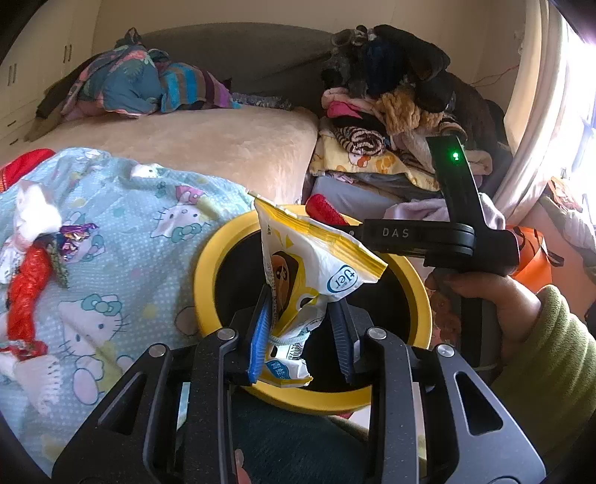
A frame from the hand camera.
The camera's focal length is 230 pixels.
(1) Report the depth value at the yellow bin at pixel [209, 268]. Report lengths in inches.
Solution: 8.5
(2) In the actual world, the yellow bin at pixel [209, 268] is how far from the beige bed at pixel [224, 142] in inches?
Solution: 19.5
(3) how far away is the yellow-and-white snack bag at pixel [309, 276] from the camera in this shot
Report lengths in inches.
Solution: 3.6
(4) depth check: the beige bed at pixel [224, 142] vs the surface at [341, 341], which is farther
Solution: beige bed at pixel [224, 142]
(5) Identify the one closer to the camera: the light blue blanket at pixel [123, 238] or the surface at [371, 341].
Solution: surface at [371, 341]
